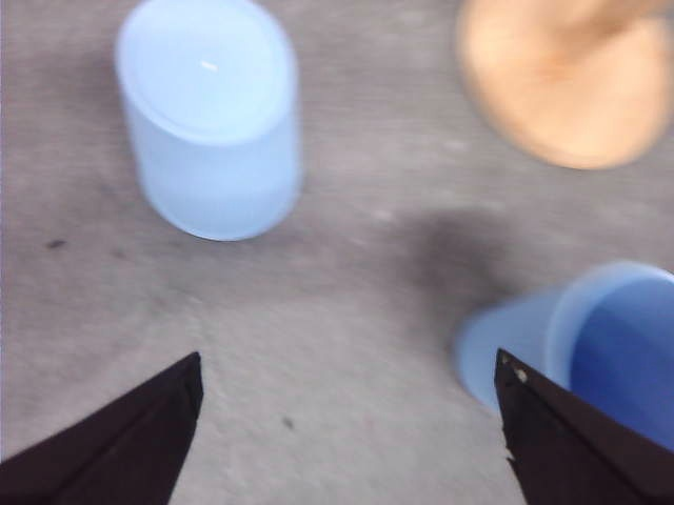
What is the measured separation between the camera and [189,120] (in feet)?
0.513

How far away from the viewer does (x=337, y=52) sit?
290 mm

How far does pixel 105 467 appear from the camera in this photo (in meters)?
0.082

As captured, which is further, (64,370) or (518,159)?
(518,159)

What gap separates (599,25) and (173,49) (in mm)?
255

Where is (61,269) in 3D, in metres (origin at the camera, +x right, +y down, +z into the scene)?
(-0.145, 0.009, 0.243)

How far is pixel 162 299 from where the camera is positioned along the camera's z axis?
0.822ft

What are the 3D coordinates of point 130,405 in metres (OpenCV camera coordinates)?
(-0.044, 0.031, 0.097)

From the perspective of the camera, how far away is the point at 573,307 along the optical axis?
189 millimetres

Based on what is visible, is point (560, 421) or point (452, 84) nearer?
point (560, 421)

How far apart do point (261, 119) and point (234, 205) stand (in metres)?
0.062

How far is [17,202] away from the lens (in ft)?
0.797

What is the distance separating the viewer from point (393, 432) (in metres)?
0.265

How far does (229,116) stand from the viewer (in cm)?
15.9

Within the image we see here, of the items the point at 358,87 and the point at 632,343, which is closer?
the point at 632,343

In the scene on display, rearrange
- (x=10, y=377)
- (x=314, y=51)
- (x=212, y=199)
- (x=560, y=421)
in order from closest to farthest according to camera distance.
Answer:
(x=560, y=421) < (x=212, y=199) < (x=10, y=377) < (x=314, y=51)

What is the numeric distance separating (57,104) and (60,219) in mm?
62

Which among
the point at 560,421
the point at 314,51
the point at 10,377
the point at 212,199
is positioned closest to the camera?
the point at 560,421

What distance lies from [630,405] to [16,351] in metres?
0.297

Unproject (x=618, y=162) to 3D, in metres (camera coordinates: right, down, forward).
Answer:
(0.174, -0.058, 0.312)

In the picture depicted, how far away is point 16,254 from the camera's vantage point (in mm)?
240

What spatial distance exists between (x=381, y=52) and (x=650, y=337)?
0.215 metres

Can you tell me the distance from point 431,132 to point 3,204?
0.236 meters
